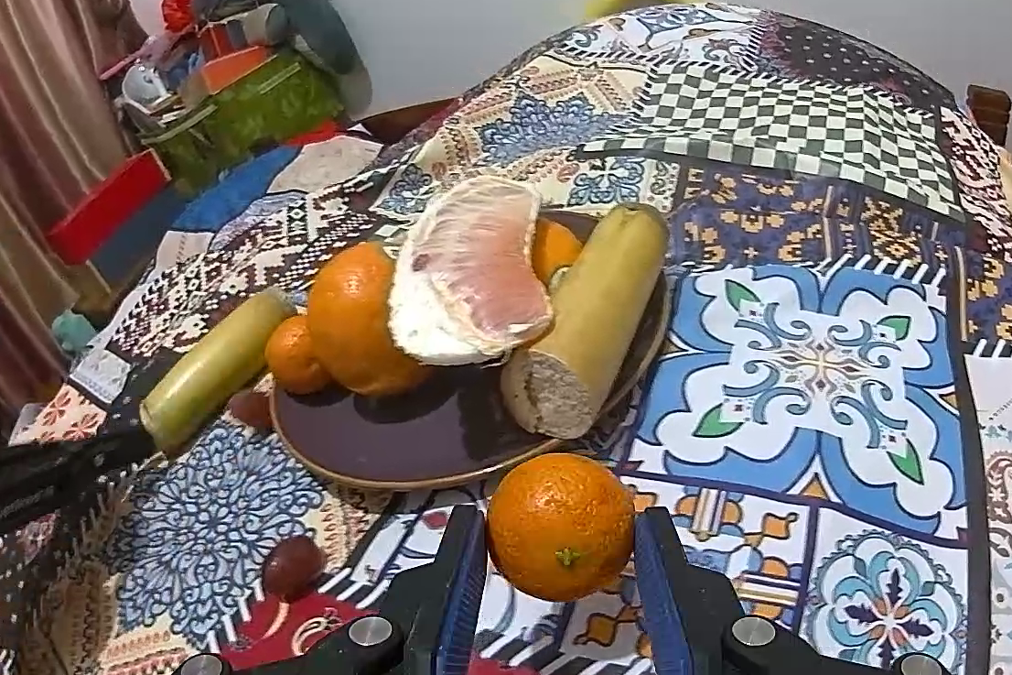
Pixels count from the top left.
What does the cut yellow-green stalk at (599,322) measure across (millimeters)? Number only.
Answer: 33
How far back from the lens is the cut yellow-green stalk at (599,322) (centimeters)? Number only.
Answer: 18.9
